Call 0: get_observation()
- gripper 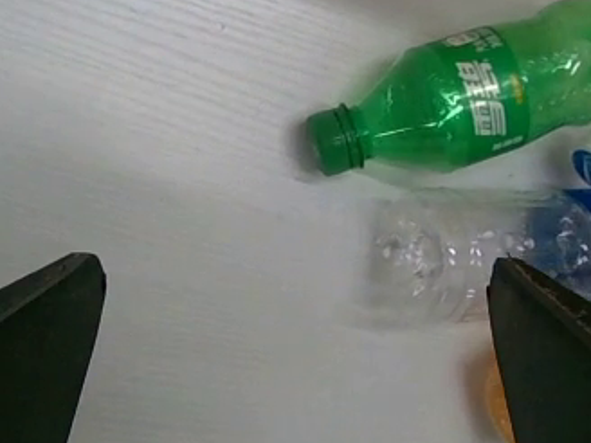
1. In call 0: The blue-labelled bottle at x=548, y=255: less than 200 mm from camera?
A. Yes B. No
B
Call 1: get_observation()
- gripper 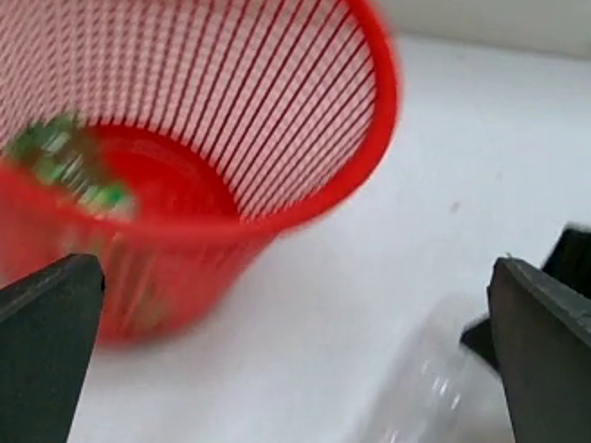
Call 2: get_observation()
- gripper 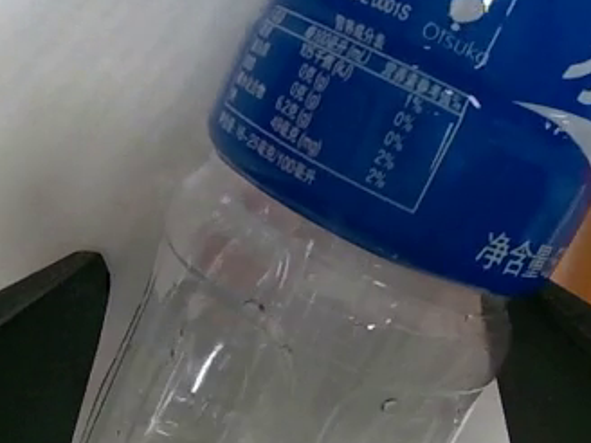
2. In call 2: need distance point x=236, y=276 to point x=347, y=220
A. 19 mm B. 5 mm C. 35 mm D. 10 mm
C
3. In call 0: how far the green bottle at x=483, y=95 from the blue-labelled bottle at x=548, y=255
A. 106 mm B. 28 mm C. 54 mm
A
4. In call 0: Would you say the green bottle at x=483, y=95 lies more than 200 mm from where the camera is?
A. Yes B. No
A
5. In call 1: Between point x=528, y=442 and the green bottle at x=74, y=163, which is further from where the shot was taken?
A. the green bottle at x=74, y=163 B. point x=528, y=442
A
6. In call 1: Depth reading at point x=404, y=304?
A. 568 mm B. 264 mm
A
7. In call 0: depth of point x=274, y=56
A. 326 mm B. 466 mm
A
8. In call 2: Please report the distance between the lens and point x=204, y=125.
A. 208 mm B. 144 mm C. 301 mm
B
